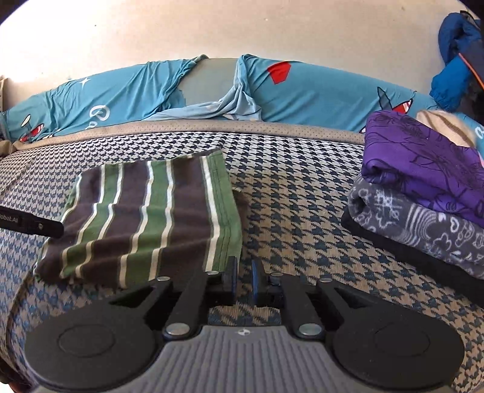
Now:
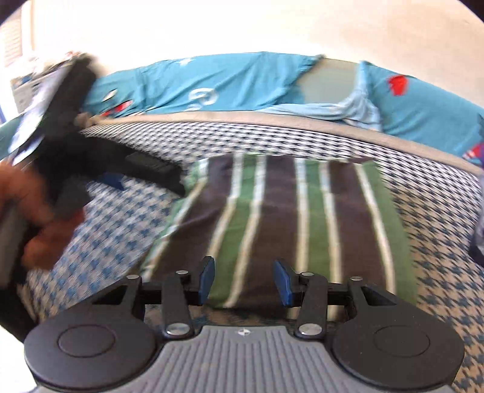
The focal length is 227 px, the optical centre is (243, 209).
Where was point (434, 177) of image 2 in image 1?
[314, 156]
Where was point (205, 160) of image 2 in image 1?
[80, 175]
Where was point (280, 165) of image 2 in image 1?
[135, 170]
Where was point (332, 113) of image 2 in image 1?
[209, 111]
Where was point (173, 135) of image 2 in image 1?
[72, 155]
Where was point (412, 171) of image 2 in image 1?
[287, 153]
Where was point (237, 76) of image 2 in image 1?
[126, 89]
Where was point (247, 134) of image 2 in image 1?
[131, 145]
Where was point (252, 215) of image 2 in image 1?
[106, 217]
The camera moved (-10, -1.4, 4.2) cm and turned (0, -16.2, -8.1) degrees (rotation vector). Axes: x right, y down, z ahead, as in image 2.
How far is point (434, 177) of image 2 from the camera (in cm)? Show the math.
Same point in image 1: (314, 156)
Lens distortion: too large to triangulate
Estimated depth ≈ 29.7 cm
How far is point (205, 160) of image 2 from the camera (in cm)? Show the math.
Same point in image 1: (80, 175)
Lens distortion: too large to triangulate
Estimated depth ≈ 29.1 cm
